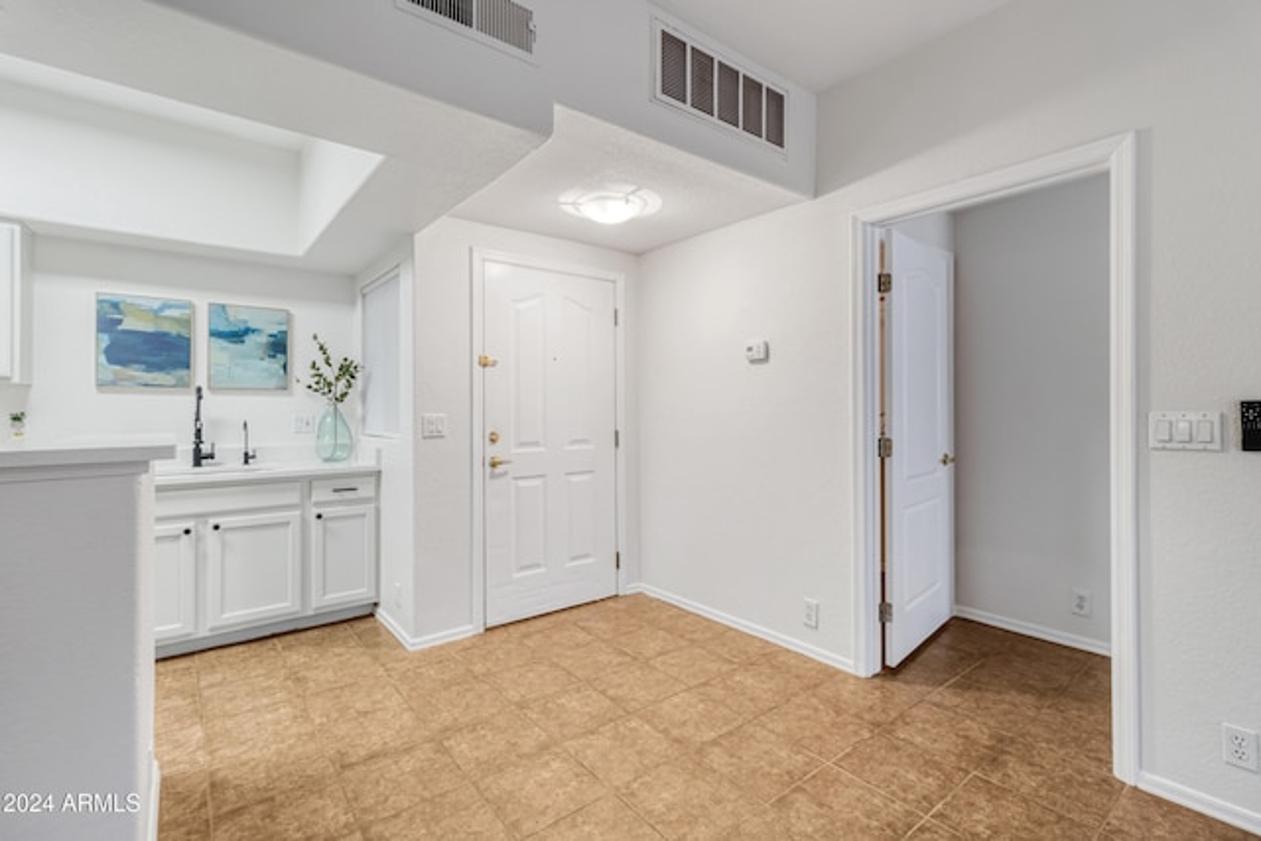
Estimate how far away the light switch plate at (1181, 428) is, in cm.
175.2
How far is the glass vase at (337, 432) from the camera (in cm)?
359.8
